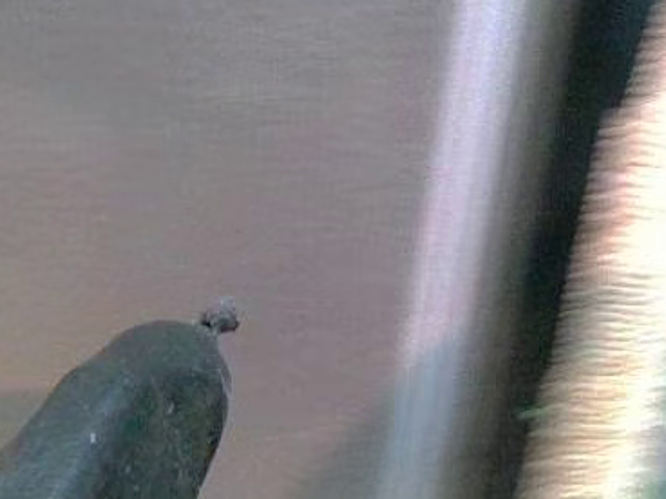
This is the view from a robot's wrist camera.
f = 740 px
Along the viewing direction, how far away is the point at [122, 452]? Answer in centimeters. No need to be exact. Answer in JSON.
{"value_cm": 7}
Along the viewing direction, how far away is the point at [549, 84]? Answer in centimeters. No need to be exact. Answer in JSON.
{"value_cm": 12}
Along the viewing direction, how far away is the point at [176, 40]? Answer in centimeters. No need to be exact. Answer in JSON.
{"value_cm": 13}
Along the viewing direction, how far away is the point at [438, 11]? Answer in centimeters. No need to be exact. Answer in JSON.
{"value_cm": 12}
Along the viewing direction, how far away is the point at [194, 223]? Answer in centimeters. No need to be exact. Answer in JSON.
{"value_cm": 14}
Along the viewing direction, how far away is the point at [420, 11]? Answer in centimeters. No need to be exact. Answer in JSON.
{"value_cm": 12}
